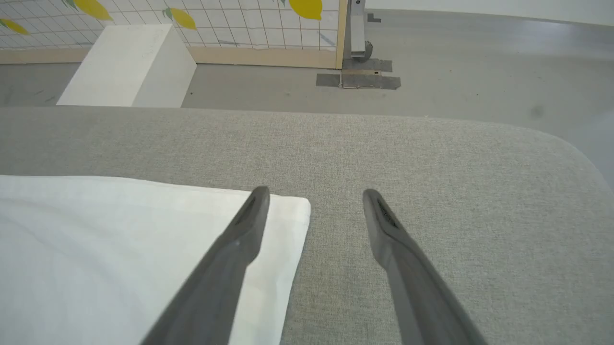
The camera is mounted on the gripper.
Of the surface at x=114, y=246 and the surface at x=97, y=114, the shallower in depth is the surface at x=114, y=246.
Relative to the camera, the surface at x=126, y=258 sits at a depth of 6.8 in.
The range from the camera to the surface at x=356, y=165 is 8.2 in.
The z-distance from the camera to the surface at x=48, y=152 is 8.9 in.
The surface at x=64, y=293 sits 6.5 in from the camera.
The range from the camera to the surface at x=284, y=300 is 6.4 in.
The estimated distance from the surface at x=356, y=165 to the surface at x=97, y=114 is 11.3 in.
